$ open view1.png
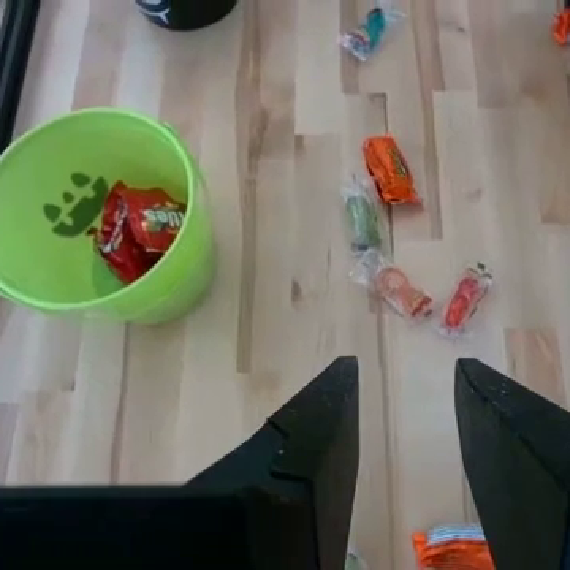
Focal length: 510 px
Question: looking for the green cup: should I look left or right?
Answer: left

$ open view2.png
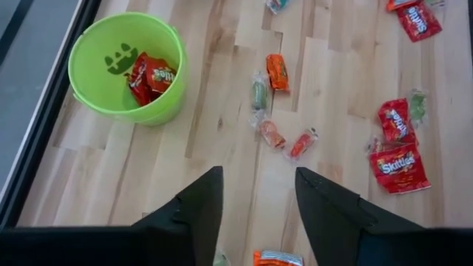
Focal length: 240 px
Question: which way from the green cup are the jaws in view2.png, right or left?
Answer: right

